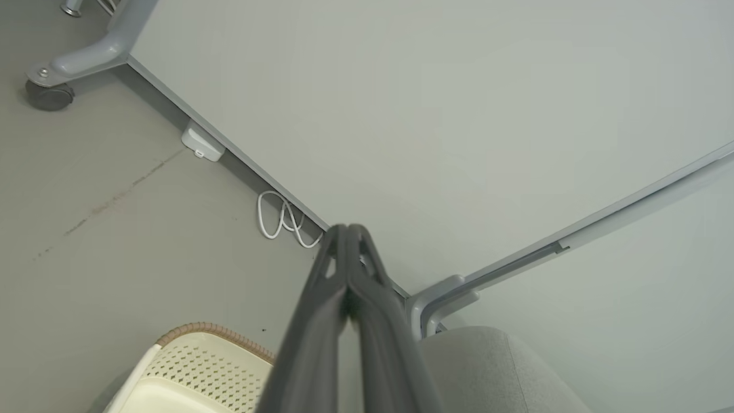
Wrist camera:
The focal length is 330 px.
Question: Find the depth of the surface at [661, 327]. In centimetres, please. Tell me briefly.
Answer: From the viewpoint of this photo, the surface at [661, 327] is 92.5 centimetres away.

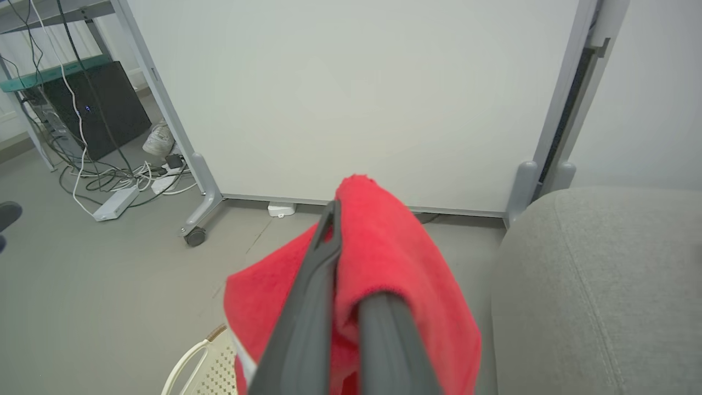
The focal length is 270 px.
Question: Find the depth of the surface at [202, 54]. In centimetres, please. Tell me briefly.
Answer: From the viewpoint of this photo, the surface at [202, 54] is 63.9 centimetres away.

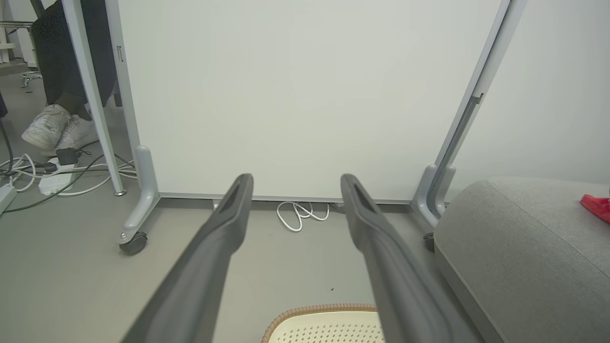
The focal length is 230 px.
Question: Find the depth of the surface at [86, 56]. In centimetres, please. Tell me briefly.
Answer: From the viewpoint of this photo, the surface at [86, 56] is 62.9 centimetres away.

